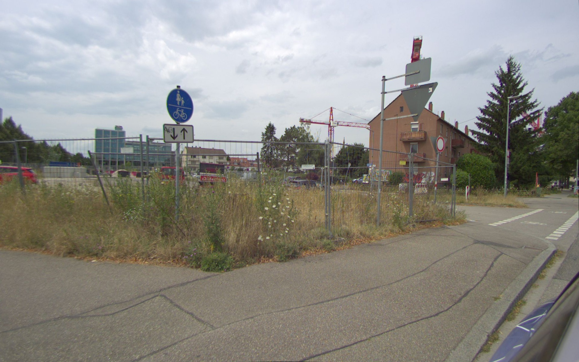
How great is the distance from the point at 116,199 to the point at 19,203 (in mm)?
1739

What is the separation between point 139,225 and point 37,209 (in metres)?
2.45

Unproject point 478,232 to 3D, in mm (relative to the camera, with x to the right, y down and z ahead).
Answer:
(5052, 1374, 7834)

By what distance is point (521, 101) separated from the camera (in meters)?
41.6

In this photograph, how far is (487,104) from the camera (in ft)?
148

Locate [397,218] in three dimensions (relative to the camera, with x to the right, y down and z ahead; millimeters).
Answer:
(2832, 983, 7549)

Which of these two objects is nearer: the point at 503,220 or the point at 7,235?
the point at 7,235

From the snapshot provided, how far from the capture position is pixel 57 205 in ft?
20.2

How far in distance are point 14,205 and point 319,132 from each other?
64.3 meters

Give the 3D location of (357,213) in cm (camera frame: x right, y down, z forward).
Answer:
(173, 84, 721)

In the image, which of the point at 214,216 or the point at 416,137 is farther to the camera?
the point at 416,137

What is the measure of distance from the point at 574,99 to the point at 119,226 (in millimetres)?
75999

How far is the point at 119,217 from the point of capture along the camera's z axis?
19.5 feet

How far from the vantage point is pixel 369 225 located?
6.88 meters

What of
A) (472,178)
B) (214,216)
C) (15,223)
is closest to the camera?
(214,216)

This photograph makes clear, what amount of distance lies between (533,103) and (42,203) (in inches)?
2069

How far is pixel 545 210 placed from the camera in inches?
668

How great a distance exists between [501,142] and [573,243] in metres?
43.0

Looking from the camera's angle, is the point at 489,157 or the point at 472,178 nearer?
the point at 472,178

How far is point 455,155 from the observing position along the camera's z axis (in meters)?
47.2

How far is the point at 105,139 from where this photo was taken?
19.4ft

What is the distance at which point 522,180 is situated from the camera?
134 feet

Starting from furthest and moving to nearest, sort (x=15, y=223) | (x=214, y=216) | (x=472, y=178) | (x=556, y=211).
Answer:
(x=472, y=178) → (x=556, y=211) → (x=15, y=223) → (x=214, y=216)
